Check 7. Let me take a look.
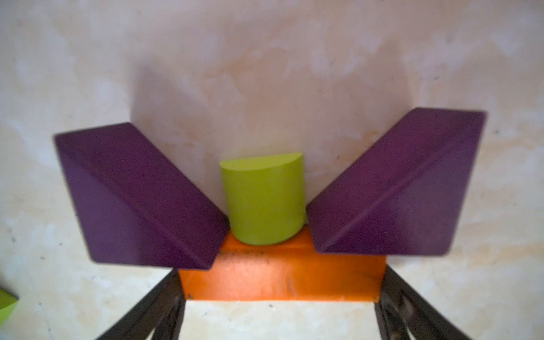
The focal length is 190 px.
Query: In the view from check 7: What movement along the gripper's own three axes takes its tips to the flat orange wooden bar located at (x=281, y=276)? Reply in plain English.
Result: About 3 millimetres right, 15 millimetres up and 11 millimetres back.
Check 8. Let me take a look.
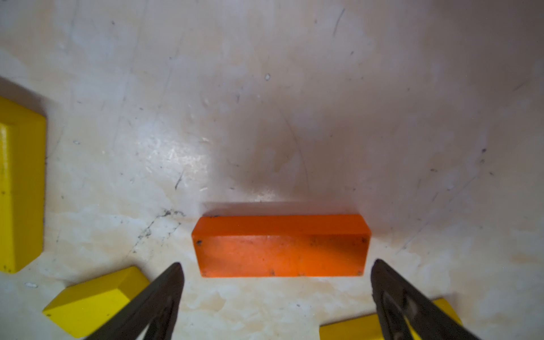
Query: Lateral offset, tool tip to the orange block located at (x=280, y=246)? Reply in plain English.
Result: For the orange block located at (x=280, y=246): 3 millimetres right.
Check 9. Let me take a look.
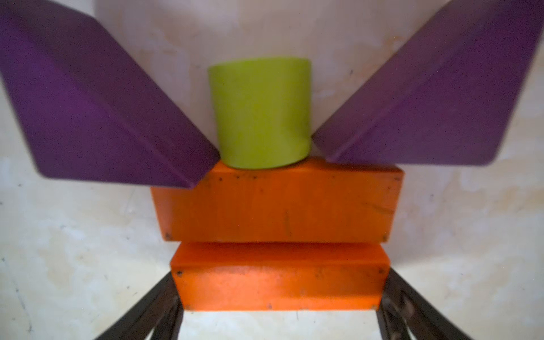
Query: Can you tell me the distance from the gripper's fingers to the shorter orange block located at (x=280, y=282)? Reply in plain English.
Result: 18 millimetres from the fingertips.
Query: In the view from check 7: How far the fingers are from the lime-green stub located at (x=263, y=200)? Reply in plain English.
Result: Estimated at 48 millimetres.
